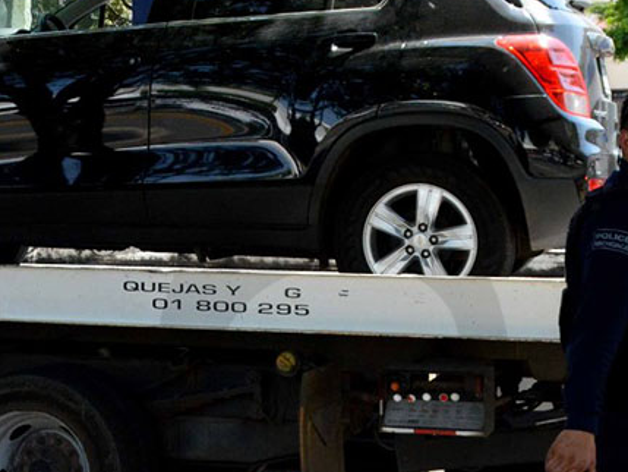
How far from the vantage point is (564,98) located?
5.79m

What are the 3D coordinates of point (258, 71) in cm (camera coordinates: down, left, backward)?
(-68, 23, -611)

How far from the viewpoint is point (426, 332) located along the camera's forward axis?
5497 millimetres

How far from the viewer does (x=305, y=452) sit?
5854mm

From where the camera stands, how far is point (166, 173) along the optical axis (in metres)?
6.20

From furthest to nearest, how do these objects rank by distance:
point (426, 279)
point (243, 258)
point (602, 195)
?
1. point (243, 258)
2. point (426, 279)
3. point (602, 195)

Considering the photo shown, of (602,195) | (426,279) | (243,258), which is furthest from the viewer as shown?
(243,258)

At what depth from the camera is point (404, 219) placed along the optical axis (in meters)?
5.94

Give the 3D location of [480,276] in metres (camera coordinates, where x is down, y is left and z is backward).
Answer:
(0.16, -0.64, -5.76)

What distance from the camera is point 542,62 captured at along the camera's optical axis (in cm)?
581

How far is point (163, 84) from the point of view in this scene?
20.5 ft

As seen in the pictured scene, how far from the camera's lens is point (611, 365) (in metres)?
3.54

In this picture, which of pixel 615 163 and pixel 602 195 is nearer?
pixel 602 195

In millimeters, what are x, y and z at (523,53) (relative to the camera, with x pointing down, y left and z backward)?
(-710, -815, -5817)

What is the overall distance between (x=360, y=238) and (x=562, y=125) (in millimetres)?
910

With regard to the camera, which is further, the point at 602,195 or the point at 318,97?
the point at 318,97

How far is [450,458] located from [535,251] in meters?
0.89

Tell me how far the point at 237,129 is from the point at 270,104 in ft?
0.56

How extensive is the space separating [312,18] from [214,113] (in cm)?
57

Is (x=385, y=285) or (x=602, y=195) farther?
(x=385, y=285)

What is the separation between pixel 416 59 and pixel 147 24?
1.29 meters

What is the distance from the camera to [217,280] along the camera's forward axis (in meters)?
5.85

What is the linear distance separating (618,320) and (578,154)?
228 cm
